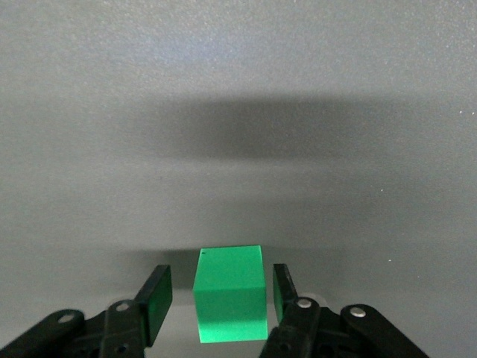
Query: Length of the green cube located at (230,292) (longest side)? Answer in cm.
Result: 4.6
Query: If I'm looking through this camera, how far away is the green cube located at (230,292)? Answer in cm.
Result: 13.2
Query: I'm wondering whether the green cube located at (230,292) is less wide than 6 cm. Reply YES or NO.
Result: YES
